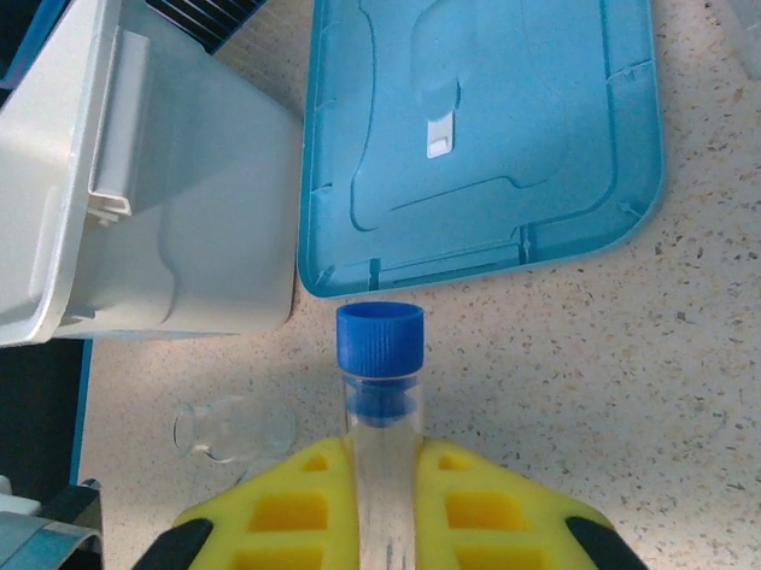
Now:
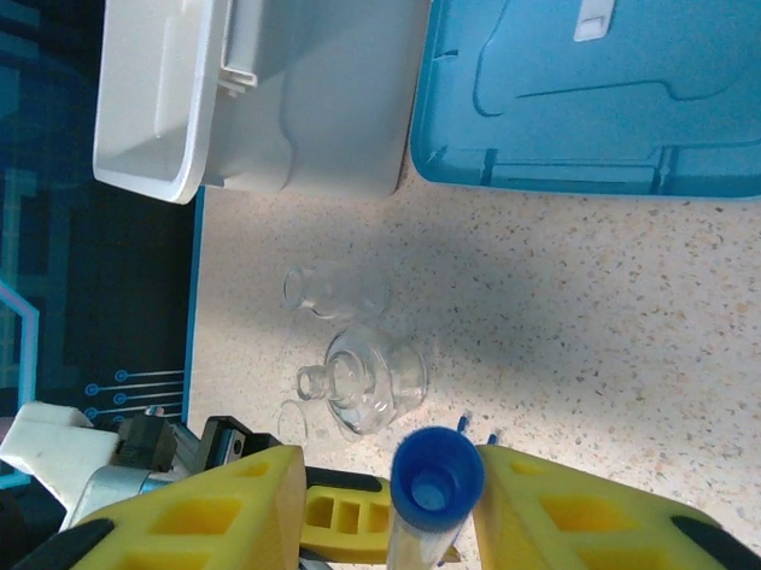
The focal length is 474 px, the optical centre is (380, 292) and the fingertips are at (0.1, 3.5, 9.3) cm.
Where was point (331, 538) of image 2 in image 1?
out of view
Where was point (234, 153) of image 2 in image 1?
[107, 283]
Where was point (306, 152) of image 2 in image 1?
[191, 280]
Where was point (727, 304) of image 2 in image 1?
[614, 353]
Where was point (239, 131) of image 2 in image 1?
[112, 261]
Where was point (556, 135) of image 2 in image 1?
[429, 235]
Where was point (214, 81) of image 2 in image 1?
[82, 208]
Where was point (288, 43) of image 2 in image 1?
[165, 179]
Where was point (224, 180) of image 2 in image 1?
[96, 311]
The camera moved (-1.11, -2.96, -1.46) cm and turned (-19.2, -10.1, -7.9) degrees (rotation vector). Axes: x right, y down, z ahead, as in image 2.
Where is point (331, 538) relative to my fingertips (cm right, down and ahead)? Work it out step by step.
Same point in image 1: out of view, so can't triangulate
Depth ≈ 16.5 cm
Right of the camera = (x - centre x) · depth / focal length = (331 - 380) · 16.5 / 474 = -1.7 cm
Down from the camera = (y - centre y) · depth / focal length = (538 - 292) · 16.5 / 474 = 8.6 cm
From the fingertips = (right, down, depth) - fingertips = (-1.7, 8.6, 16.5) - (0.1, 3.5, 9.3) = (-1.8, 5.1, 7.2) cm
If I closed now, would that point be between the fingertips? no
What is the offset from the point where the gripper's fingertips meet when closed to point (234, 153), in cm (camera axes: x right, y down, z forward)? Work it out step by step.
Same point in image 1: (107, 283)
Lens distortion: small
Without the rotation = (107, 283) rotated by (19.2, 10.1, 7.9) degrees = (208, 92)
Shift in y = 92 - 153 = -61 px
Pixels from centre = 92 - 292 = -200 px
Depth = (focal length · move down - pixels from centre · move ahead) / shift = (474 · (-2.96) - (-200) · (-1.46)) / (-61) = (-1403.04 - 292) / (-61) = -1695.04 / (-61) = 27.8 cm
Right of the camera = (x - centre x) · depth / focal length = (234 - 380) · 27.8 / 474 = -8.6 cm
Down from the camera = (y - centre y) · depth / focal length = (153 - 292) · 27.8 / 474 = -8.2 cm
From the fingertips = (right, down, depth) - fingertips = (-8.6, -8.2, 27.8) - (0.1, 3.5, 9.3) = (-8.7, -11.7, 18.5) cm
If I closed now, would that point be between the fingertips? no
